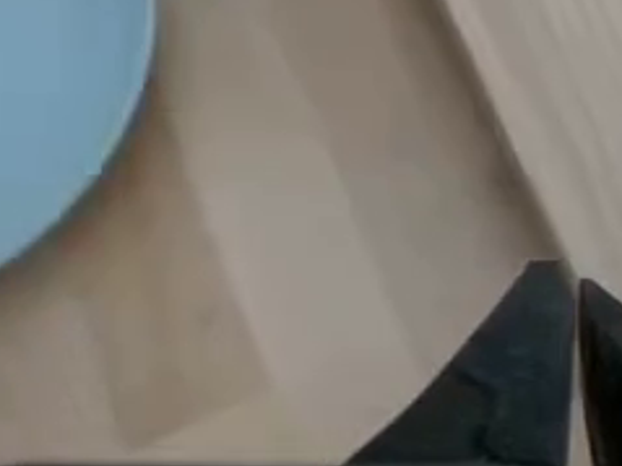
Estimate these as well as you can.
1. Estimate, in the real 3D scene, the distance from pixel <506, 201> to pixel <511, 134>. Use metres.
0.045 meters
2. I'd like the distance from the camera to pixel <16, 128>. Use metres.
0.313 meters
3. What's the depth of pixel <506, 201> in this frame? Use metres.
0.290 meters
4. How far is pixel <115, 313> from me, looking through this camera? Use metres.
0.297 meters
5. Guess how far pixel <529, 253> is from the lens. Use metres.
0.285 meters
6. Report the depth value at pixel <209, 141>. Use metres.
0.307 meters
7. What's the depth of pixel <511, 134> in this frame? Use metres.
0.250 meters
